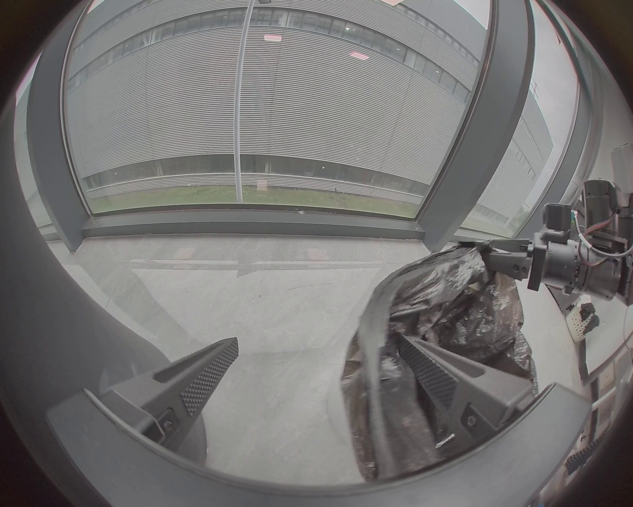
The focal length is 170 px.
Q: Between the spot at pixel (193, 233) and the spot at pixel (365, 209), what's closest to the camera? Reply in plain English.
A: Should be the spot at pixel (193, 233).
Q: Please compare the spot at pixel (281, 391) and the spot at pixel (322, 336) and say which is nearer to the camera. Reply in plain English.
A: The spot at pixel (281, 391).
Q: Say whether the spot at pixel (401, 204) is located less than 80 centimeters from the camera that shot this. Answer yes or no.
A: Yes
Q: I'm wondering how far the spot at pixel (235, 182) is from the spot at pixel (281, 391). No need to be exact. Reply in plain English.
A: The distance is about 54 centimeters.
Q: What depth does the camera see the spot at pixel (355, 137) at? No need to be exact. Reply in plain English.
A: 43 centimeters.
